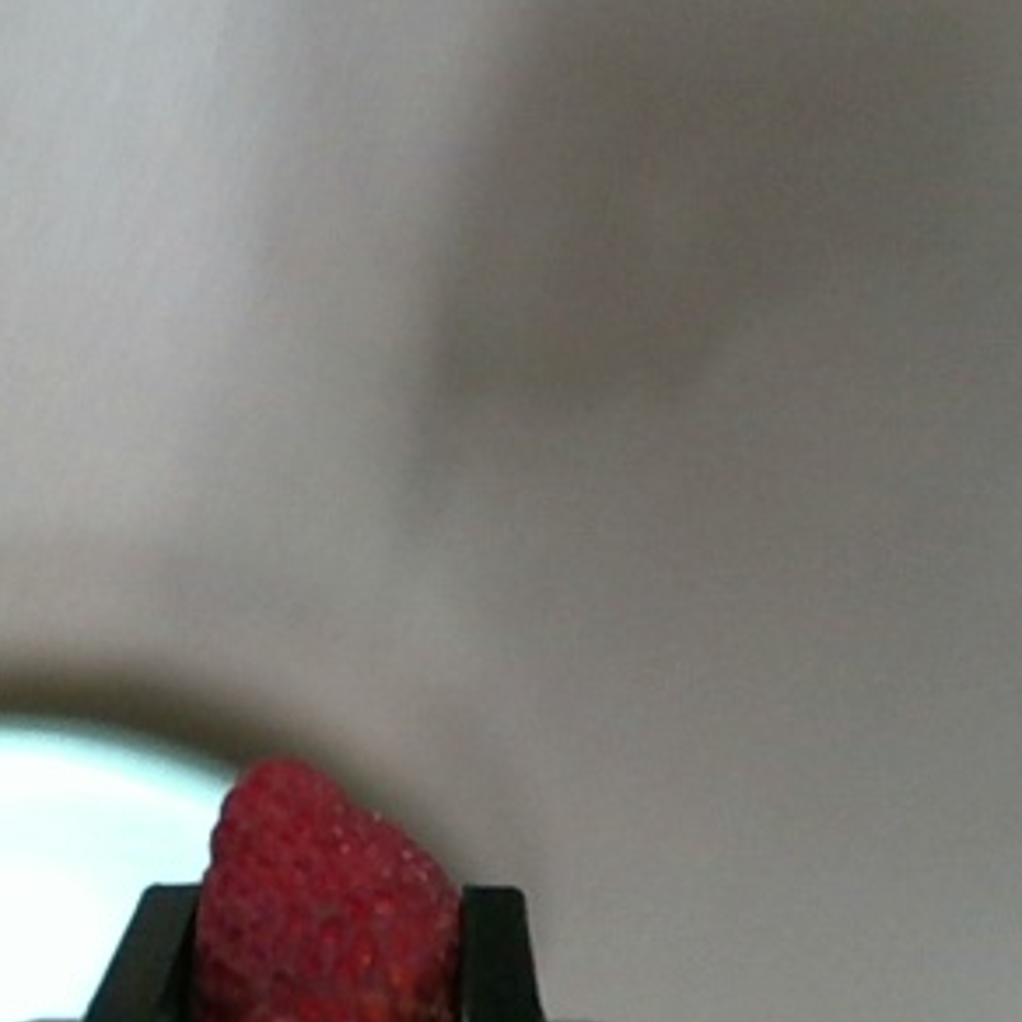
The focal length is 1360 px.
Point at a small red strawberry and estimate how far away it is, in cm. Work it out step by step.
Position in the image: (327, 911)
Edge pixels: (199, 946), (457, 960)
Apparent span = √((457 − 199)² + (960 − 946)²) = 258 px
True span ≈ 2.7 cm
Depth = focal length × true span ÷ apparent span = 1360 × 2.7 ÷ 258 = 14.2 cm
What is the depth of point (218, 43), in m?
0.227
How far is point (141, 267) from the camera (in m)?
0.242
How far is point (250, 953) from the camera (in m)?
0.137
